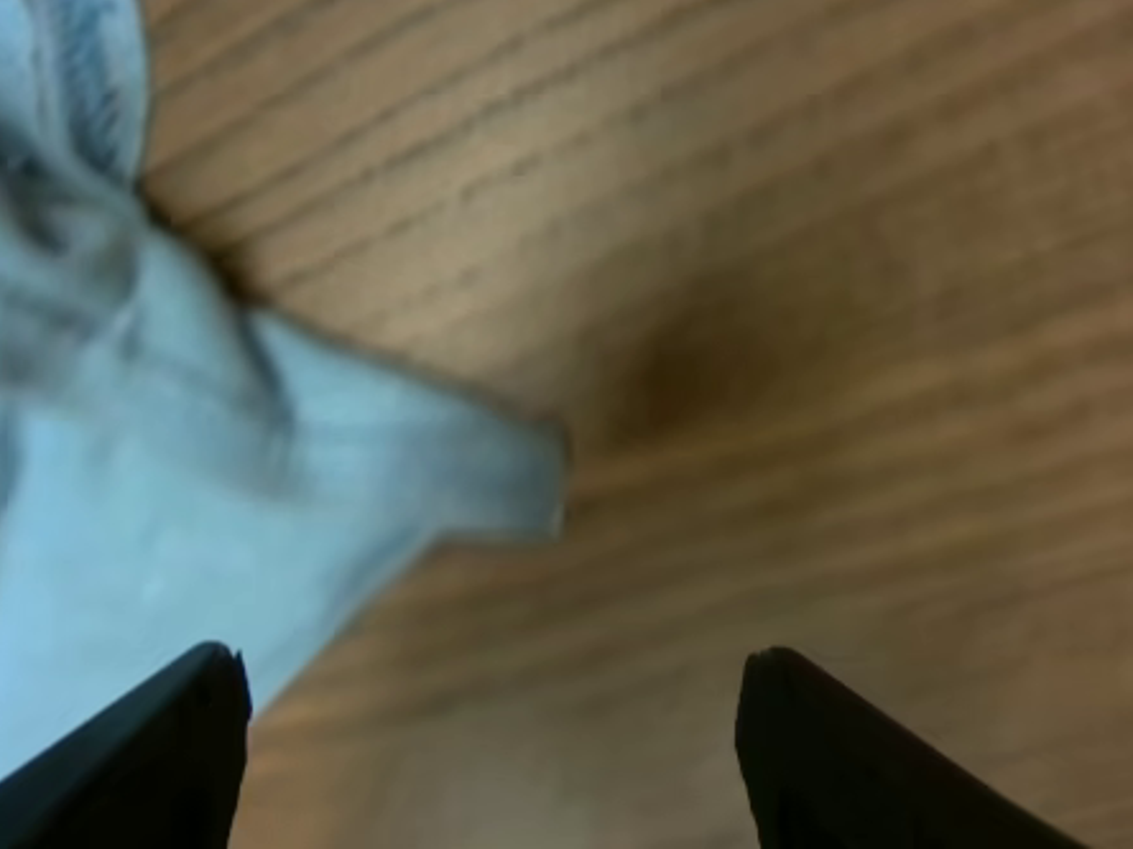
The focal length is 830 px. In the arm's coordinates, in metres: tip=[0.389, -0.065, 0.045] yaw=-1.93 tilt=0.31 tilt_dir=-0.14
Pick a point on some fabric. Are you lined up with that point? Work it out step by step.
Fabric: pixel (47, 470)
Spot straight below the gripper: (512, 541)
Offset right in the image ≈ -0.090 m
Offset up in the image ≈ 0.011 m
Image right, in the arm's axes = (cos(yaw), sin(yaw)) = (cos(-1.93), sin(-1.93)) = (-0.352, -0.936)
Image up, in the arm's axes = (-sin(yaw), cos(yaw)) = (0.936, -0.352)
Move = offset right × image right + offset up × image up = -0.090 × (-0.352, -0.936) + 0.011 × (0.936, -0.352) = (0.042, 0.080) m
New position = tip + move = (0.389, -0.065) + (0.042, 0.080) = (0.431, 0.015) m
Distance to move = √(0.042² + 0.080²) = 0.090 m
Lined up (within 0.02 m)? 0.090 ≥ 0.02, so no
